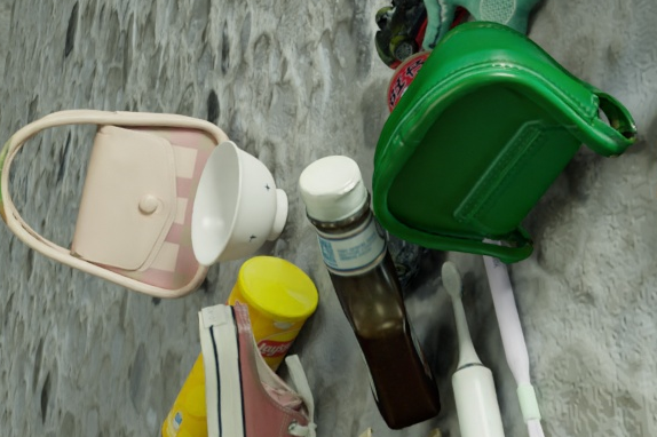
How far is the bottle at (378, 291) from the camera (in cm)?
65.2
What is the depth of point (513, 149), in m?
0.56
